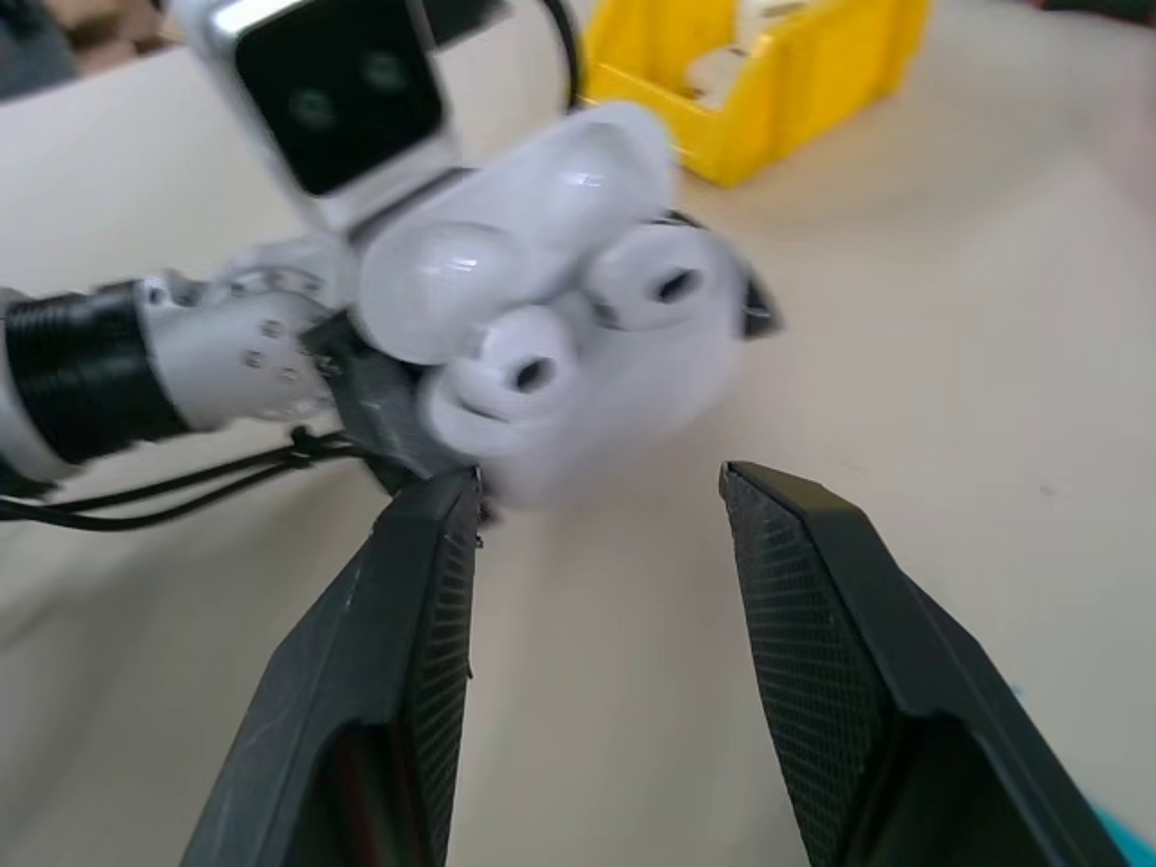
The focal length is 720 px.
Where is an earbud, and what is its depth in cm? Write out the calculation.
Location: (515, 369)
Edge pixels: (458, 398), (572, 341)
Apparent size = √((572 − 458)² + (398 − 341)²) = 127 px
Real size ≈ 2.3 cm
Distance = focal length × real size ÷ apparent size = 720 × 2.3 ÷ 127 = 13.0 cm
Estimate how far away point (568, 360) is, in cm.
12.8
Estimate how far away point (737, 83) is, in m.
0.343
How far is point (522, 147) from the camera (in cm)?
12.2
